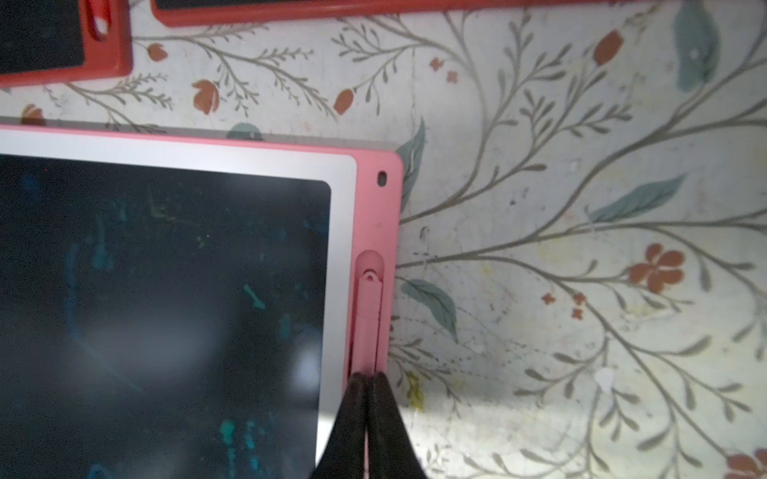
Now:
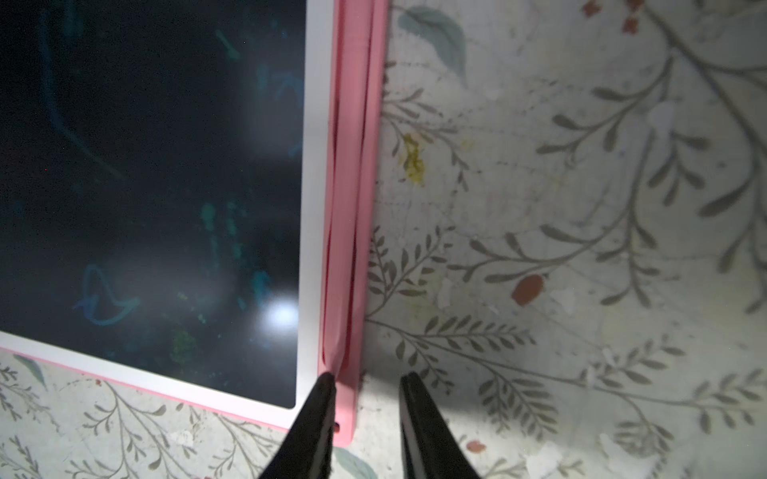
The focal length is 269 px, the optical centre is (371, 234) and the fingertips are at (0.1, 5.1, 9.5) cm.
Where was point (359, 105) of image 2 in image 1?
[371, 361]
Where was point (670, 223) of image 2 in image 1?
[617, 454]
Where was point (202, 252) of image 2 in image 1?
[219, 462]
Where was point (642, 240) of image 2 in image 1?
[598, 465]
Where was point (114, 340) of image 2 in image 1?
out of view
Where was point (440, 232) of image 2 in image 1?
[438, 448]
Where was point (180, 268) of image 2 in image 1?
[195, 474]
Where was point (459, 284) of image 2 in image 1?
out of view
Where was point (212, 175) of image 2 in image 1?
[234, 398]
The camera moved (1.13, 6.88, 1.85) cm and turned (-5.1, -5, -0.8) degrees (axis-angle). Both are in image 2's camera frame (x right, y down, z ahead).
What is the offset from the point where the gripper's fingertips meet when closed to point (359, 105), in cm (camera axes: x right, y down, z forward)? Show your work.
Same point in image 1: (371, 361)
Lens distortion: small, but non-square pixels can throw off triangulation
Depth ≈ 8.4 cm
Right of the camera ≈ -0.4 cm
Down from the camera ≈ -3.7 cm
Offset = (right, down, depth) − fingertips = (-0.4, -3.7, 8.4) − (0.1, 5.1, 9.5) = (-0.5, -8.8, -1.1) cm
Between the fingers? no
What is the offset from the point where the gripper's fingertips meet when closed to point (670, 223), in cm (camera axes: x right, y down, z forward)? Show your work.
Same point in image 1: (617, 454)
Lens distortion: small, but non-square pixels can throw off triangulation
Depth ≈ 7.5 cm
Right of the camera = (x − centre x) × depth ÷ focal length = (670 − 371) × 7.5 ÷ 269 = 8.3 cm
Down from the camera = (y − centre y) × depth ÷ focal length = (223 − 234) × 7.5 ÷ 269 = -0.3 cm
Offset = (right, down, depth) − fingertips = (8.3, -0.3, 7.5) − (0.1, 5.1, 9.5) = (8.2, -5.4, -2.0) cm
Between the fingers? no
